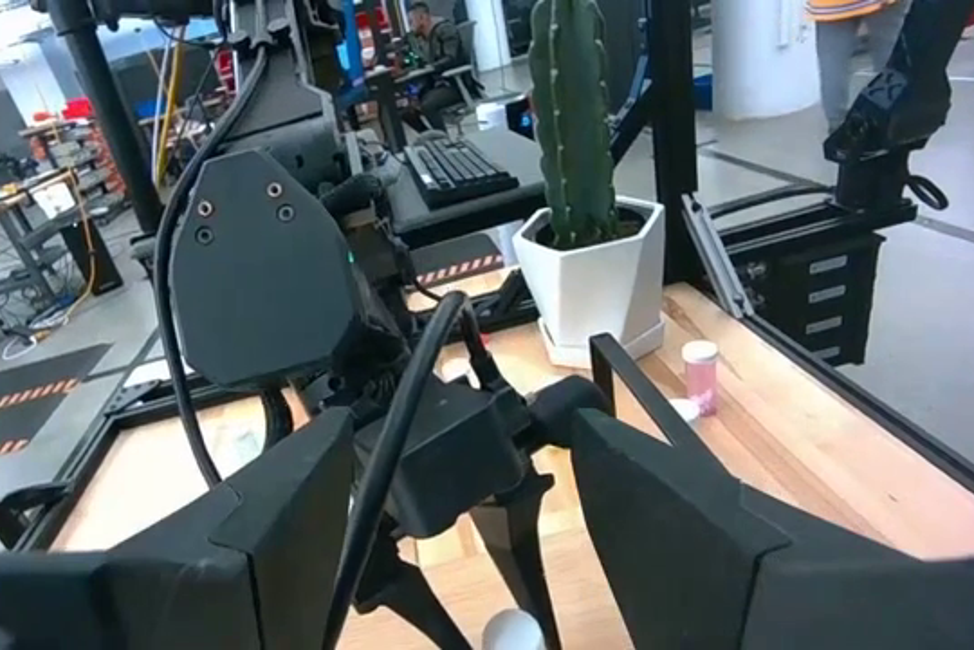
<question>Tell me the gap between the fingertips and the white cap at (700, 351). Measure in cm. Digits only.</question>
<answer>43.9</answer>
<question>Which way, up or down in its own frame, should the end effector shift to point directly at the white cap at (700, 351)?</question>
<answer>down</answer>
